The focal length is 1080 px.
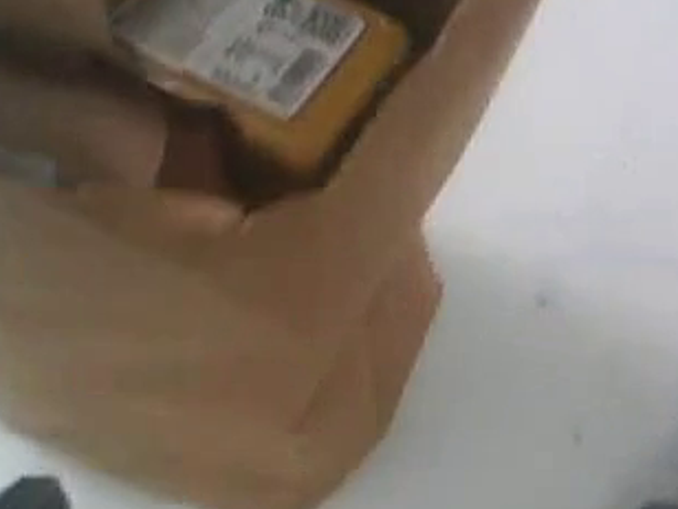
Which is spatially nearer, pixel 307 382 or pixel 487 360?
pixel 307 382

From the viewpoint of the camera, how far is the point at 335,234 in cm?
24.6

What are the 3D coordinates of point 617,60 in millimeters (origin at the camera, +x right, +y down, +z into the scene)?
(157, -109, 613)

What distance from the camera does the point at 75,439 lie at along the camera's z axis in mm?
405

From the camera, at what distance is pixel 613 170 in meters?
0.569

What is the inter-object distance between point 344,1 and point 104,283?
184 mm

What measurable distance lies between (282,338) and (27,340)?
8.3cm

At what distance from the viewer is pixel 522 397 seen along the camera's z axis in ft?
1.610

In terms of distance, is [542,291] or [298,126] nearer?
[298,126]

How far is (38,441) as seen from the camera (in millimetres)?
445

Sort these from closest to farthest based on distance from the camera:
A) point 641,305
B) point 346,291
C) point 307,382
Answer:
point 346,291 < point 307,382 < point 641,305

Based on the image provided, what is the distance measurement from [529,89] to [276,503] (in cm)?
28.9

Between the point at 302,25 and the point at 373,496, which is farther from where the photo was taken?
the point at 373,496

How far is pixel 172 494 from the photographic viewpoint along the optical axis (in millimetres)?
436

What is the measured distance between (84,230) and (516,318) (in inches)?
12.33

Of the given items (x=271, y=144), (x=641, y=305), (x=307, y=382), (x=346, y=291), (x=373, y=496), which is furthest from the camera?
(x=641, y=305)

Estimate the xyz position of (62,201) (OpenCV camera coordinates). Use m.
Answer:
(-0.057, -0.011, 0.227)

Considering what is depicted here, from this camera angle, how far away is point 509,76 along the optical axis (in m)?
0.601

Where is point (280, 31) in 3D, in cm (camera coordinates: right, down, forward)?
(-2.1, -7.9, 38.9)

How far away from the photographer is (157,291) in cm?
25.6

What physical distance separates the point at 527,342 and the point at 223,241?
0.997 ft

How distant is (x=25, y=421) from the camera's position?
412 mm

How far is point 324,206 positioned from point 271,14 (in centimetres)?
17.9
